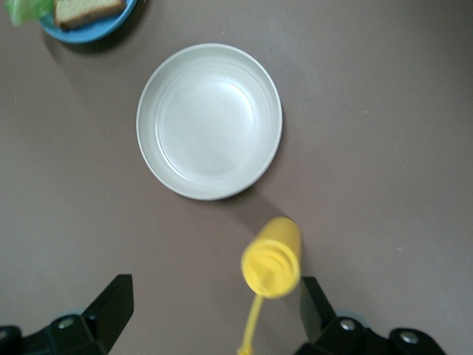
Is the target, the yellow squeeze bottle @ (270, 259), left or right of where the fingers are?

right

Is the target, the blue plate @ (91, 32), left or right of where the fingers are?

left

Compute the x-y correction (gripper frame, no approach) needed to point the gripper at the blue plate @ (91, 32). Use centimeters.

left by 20.4 centimeters / up by 24.4 centimeters

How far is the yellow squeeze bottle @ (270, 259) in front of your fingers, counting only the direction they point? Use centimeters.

~7.0 centimeters

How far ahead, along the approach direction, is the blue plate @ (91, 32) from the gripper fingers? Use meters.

~0.287 meters

